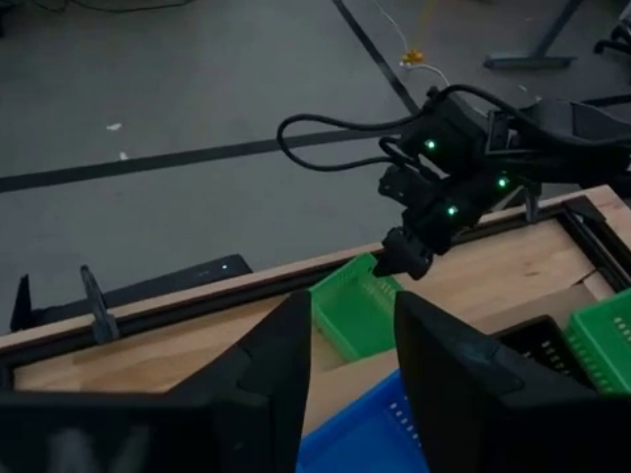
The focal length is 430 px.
> Can you see whether the spot at pixel (213, 245) or the spot at pixel (130, 72) is farther from the camera?
the spot at pixel (130, 72)
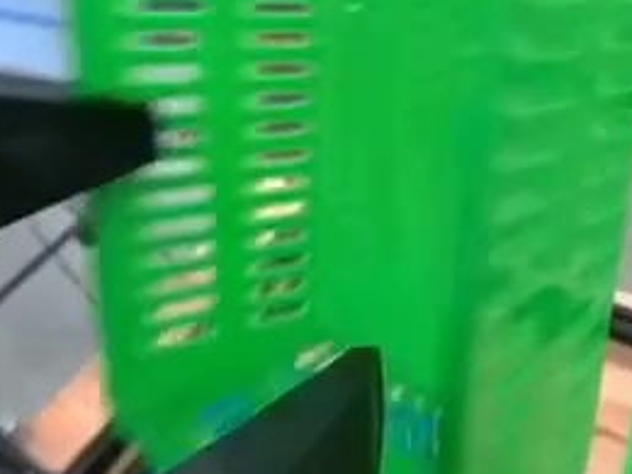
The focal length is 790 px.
> Can you see whether the spot at pixel (81, 91) or the spot at pixel (302, 467) is farther from the camera?
the spot at pixel (81, 91)
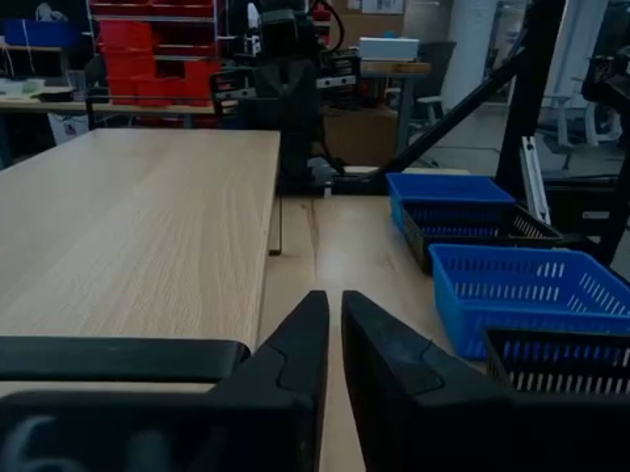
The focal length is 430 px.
> Can you see whether the spot at pixel (278, 370) or the spot at pixel (289, 76) is farther from the camera?
the spot at pixel (289, 76)
